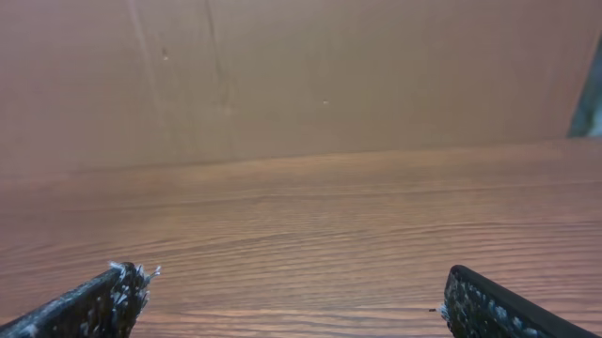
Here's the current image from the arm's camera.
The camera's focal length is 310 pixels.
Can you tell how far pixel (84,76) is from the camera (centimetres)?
59.4 cm.
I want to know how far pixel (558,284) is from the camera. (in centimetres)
29.8 cm.
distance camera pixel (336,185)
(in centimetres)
51.4 cm.
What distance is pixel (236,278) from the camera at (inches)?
13.6 in.
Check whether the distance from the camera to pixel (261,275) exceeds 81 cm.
No.
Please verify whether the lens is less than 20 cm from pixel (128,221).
No.
